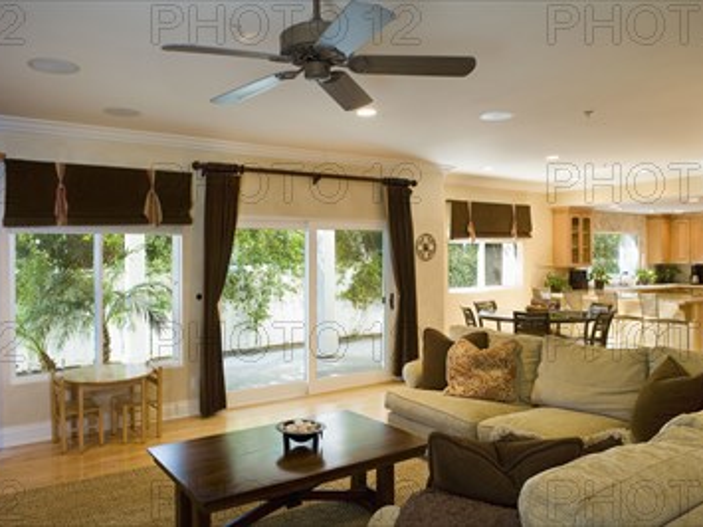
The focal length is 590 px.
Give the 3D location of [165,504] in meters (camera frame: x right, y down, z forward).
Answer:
(-1.08, 1.39, 3.39)

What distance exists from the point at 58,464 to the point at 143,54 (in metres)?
2.86

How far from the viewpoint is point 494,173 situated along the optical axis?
7675 mm

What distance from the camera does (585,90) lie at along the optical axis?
3.81 m

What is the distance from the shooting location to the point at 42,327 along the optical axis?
4.70 m

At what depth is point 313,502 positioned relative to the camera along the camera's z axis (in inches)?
134

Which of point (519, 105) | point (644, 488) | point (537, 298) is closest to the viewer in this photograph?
point (644, 488)

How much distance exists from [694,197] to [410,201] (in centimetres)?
413

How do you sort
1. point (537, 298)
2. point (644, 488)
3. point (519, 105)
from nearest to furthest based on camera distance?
point (644, 488), point (519, 105), point (537, 298)

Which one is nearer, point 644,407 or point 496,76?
point 644,407

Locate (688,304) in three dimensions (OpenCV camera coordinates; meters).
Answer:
(4.35, 0.52, 7.66)

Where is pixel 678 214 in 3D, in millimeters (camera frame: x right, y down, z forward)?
(6165, -917, 11185)

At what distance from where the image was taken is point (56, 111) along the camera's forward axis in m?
4.28

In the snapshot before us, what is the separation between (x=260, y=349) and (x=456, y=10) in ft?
13.3

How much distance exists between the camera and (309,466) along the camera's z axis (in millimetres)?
2804

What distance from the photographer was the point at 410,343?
6630 mm

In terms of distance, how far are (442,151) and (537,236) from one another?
380cm

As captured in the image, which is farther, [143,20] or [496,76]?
[496,76]

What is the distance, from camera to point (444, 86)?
374cm

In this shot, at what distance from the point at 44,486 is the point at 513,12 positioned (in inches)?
150

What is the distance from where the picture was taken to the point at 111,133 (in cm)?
486

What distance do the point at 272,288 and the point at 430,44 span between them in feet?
11.1

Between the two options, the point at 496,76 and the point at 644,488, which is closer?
the point at 644,488
